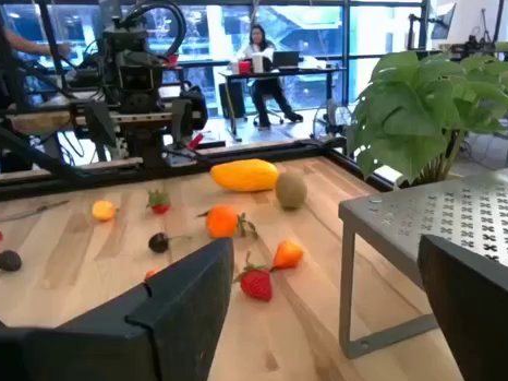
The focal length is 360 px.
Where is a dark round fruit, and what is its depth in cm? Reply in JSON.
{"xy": [9, 261], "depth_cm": 41.2}
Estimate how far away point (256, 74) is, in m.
3.97
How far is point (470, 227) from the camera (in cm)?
20.6
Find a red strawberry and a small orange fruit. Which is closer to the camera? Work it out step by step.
Red strawberry: at (255, 278), depth ≈ 35.6 cm
Small orange fruit: at (289, 251), depth ≈ 40.4 cm
Comparison: 35.6 < 40.4
Answer: red strawberry
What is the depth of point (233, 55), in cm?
411.7
